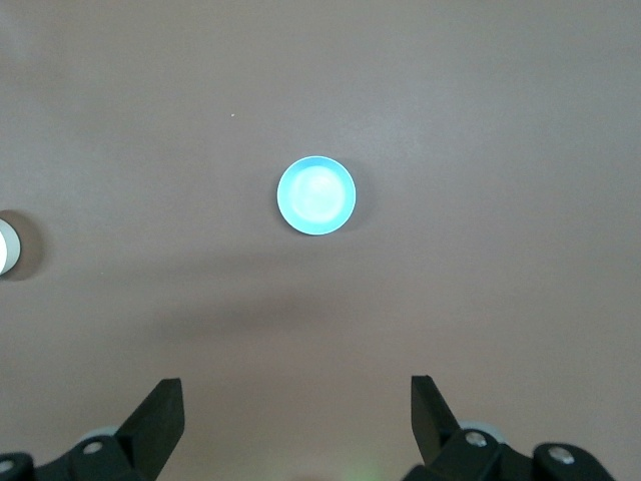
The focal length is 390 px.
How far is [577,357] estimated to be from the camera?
2.195 ft

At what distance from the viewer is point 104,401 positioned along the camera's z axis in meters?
0.69

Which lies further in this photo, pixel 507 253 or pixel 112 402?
pixel 112 402

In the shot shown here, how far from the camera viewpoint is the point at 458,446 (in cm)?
10.2

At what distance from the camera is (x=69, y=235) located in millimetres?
651

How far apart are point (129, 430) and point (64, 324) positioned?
689mm

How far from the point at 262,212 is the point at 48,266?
38.2 centimetres

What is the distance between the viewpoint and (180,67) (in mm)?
612

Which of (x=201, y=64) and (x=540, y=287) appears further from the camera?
(x=540, y=287)

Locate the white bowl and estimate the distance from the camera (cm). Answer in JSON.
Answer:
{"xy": [6, 246], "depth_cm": 60.6}

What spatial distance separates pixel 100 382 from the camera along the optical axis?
0.69m

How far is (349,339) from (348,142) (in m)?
0.33

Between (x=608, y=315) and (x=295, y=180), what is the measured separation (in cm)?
57.8

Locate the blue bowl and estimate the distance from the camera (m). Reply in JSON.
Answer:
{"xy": [315, 195], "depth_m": 0.623}

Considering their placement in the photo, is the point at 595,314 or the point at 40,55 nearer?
the point at 40,55

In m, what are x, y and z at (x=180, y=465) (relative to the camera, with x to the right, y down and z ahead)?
(-0.262, 0.411, 0.707)

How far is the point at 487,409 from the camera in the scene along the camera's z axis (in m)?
0.68

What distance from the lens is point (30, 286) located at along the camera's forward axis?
66.4 cm

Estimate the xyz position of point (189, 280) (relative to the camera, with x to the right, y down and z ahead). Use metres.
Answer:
(-0.227, 0.065, 0.659)
